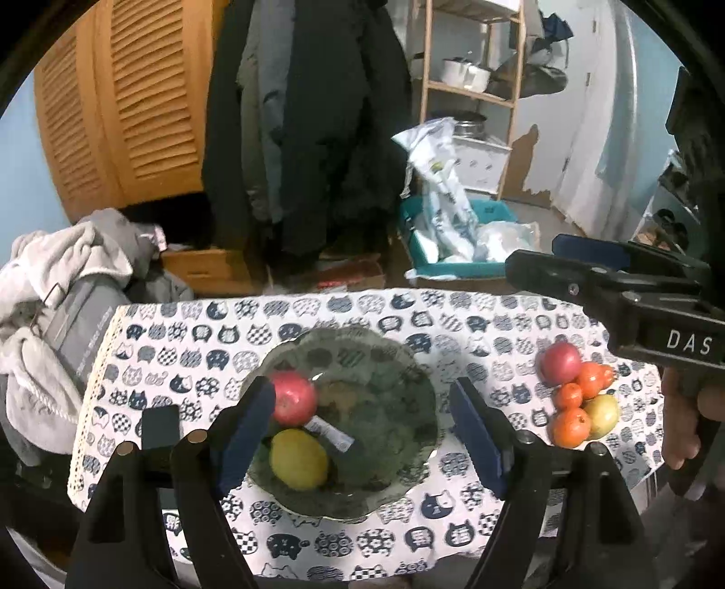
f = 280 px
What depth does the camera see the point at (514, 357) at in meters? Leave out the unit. 0.402
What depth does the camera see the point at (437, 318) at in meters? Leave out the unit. 0.422
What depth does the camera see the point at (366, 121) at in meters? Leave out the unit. 0.481
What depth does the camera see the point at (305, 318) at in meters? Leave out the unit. 0.421
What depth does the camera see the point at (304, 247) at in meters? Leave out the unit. 0.599
